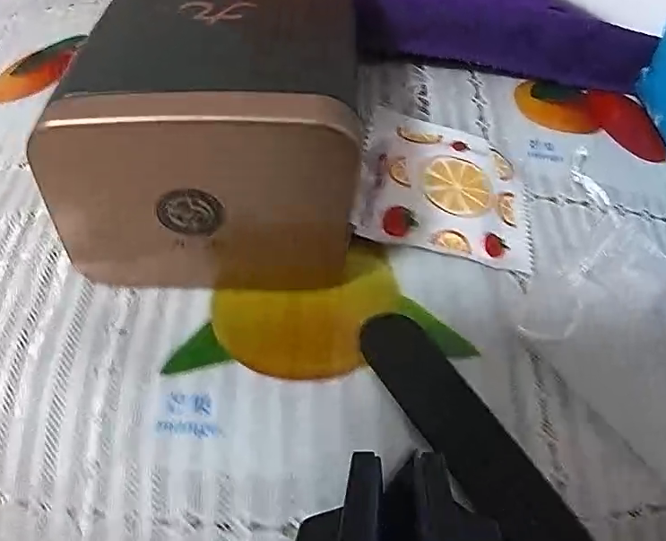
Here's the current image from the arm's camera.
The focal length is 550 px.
Which has the lower depth value, the surface at (619, 181) or the surface at (419, 221)?
A) the surface at (419, 221)
B) the surface at (619, 181)
Answer:
A) the surface at (419, 221)
Which of these two is further from the camera: the surface at (230, 335), the surface at (4, 527)?
A) the surface at (4, 527)
B) the surface at (230, 335)
Answer:
B) the surface at (230, 335)
Does the surface at (592, 135) lie beyond 0.4 m of the camera?
A) No
B) Yes
Answer:
A) No
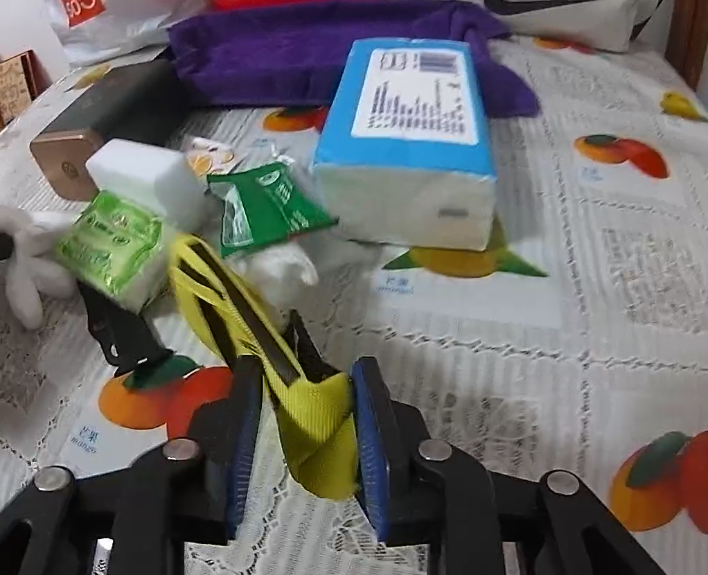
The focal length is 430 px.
Which has the lower depth value, the surface at (370, 545) or the surface at (112, 34)?
A) the surface at (370, 545)
B) the surface at (112, 34)
Answer:
A) the surface at (370, 545)
Which of these two is further from the camera: the surface at (138, 122), the surface at (530, 411)?
A) the surface at (530, 411)
B) the surface at (138, 122)
Answer:
B) the surface at (138, 122)
Does the surface at (492, 25) lie beyond 0.3 m of the camera?
A) Yes
B) No
Answer:
A) Yes
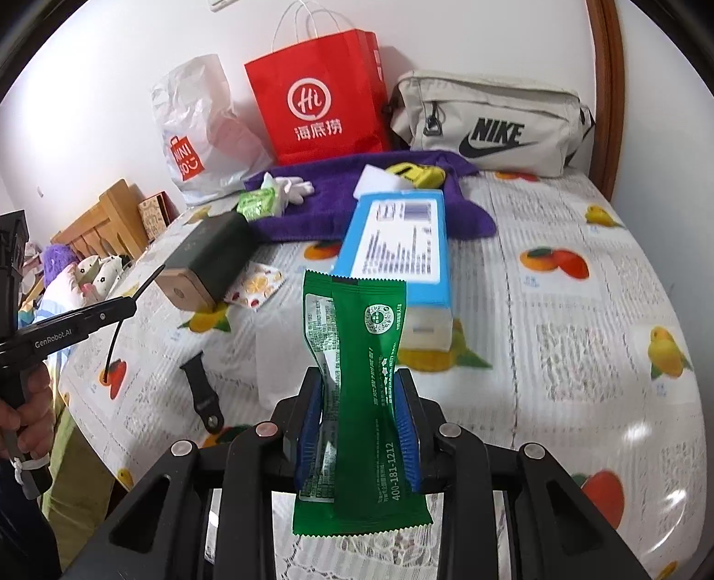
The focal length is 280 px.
Which has the lower depth value, the surface at (525, 340) or the surface at (311, 495)?
A) the surface at (311, 495)
B) the surface at (525, 340)
Answer:
A) the surface at (311, 495)
Which of these two is further from the camera: the surface at (457, 210), the surface at (149, 160)?
A) the surface at (457, 210)
B) the surface at (149, 160)
Answer:
B) the surface at (149, 160)
Does the surface at (475, 459) lie beyond 0.1 m of the camera?
A) No
B) Yes
Answer:
A) No
